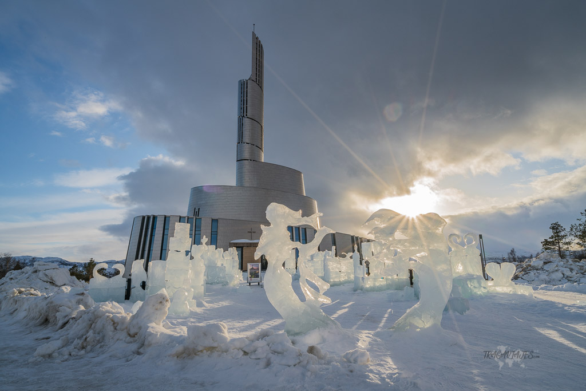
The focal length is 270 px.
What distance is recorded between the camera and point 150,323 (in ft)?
19.1

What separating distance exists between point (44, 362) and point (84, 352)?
583 mm

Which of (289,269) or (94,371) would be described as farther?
(289,269)

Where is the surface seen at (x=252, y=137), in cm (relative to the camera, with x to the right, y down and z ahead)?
(-984, -1424, 6669)

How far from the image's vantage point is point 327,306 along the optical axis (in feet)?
35.1

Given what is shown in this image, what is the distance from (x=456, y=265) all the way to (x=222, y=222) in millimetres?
40713

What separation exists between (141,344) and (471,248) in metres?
14.0

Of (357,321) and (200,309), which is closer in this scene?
(357,321)

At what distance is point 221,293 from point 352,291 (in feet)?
24.4

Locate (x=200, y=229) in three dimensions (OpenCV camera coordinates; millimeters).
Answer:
(-15734, 5748, 46531)

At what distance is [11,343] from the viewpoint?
622cm

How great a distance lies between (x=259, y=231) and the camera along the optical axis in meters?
49.3

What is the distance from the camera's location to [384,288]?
599 inches

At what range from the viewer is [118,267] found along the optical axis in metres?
11.6

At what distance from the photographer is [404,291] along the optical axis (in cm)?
1219

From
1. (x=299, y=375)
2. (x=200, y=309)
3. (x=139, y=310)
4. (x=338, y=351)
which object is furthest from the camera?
(x=200, y=309)

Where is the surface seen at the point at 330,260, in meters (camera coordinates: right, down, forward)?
(2.80, 4.87, 20.42)

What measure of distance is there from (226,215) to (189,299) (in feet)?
142

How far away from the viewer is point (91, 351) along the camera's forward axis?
5.35 meters

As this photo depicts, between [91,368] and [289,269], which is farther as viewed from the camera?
[289,269]

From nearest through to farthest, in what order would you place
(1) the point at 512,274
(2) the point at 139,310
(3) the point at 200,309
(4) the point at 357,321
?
(2) the point at 139,310
(4) the point at 357,321
(3) the point at 200,309
(1) the point at 512,274

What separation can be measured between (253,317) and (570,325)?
8.46 metres

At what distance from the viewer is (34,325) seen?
770 cm
